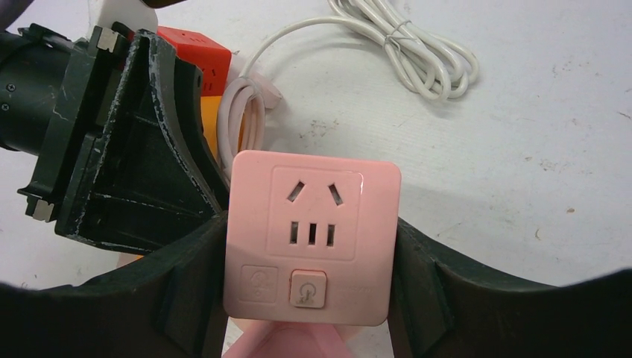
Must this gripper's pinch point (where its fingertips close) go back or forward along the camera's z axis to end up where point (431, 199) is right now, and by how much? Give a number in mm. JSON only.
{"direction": "forward", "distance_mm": 102}

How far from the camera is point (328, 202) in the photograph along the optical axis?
106 mm

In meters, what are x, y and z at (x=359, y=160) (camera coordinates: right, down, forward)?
(0.015, -0.006, 0.108)

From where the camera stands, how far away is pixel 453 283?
0.226 ft

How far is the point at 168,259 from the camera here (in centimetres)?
8.8

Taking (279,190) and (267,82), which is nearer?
(279,190)

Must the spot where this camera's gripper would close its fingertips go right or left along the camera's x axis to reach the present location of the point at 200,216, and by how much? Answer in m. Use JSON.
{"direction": "left", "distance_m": 0.053}

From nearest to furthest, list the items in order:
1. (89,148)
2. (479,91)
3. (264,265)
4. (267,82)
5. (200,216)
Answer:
1. (264,265)
2. (89,148)
3. (200,216)
4. (479,91)
5. (267,82)

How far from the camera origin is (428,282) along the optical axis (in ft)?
0.27

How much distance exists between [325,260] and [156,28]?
16.1 cm

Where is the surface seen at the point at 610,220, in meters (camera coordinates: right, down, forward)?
(0.201, 0.028, 0.217)

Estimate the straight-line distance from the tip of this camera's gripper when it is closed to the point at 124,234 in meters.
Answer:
0.09

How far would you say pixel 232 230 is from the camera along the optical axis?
0.10 meters

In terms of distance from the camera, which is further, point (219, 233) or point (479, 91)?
point (479, 91)

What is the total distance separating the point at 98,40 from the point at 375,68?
23.8 cm

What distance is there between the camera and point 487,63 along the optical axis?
286 mm

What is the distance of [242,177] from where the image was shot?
0.10m

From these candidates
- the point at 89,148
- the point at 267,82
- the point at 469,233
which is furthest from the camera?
the point at 267,82

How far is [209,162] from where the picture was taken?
19.8 cm

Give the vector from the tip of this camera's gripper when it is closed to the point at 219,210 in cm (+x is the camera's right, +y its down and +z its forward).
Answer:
(-4.6, -0.2, 1.9)

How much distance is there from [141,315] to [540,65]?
1.094 ft

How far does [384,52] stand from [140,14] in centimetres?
22.5

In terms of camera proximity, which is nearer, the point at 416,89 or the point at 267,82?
the point at 416,89

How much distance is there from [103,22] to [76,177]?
0.226 ft

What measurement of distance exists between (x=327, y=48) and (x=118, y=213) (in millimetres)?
262

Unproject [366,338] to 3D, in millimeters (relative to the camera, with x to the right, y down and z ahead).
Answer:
(37, 112, 224)

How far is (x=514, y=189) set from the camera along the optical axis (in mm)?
239
